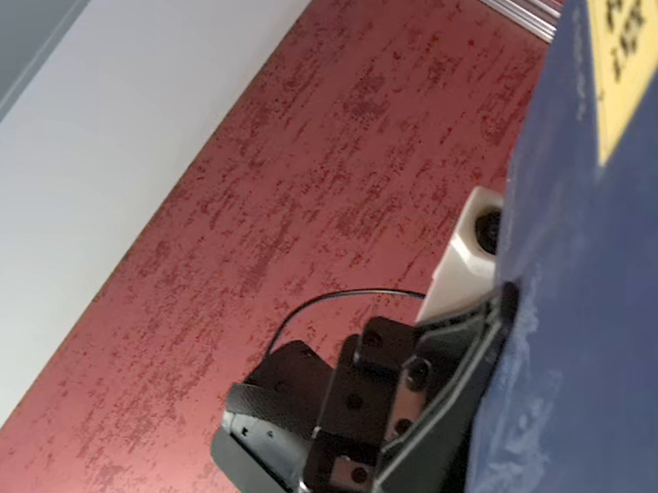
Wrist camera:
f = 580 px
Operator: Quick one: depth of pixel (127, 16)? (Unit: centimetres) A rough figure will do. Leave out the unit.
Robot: 92
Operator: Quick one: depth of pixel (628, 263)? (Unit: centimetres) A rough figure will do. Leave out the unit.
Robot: 8
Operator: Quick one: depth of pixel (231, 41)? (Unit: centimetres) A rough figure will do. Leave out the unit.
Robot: 87
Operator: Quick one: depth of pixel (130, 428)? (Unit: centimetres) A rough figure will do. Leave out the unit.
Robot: 77
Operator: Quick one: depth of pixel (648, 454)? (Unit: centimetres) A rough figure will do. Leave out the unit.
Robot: 6
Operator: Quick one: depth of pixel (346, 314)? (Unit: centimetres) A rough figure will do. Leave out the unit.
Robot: 72
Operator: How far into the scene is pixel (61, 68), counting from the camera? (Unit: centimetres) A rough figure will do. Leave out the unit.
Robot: 93
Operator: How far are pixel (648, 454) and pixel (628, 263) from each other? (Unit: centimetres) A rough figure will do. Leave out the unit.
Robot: 3
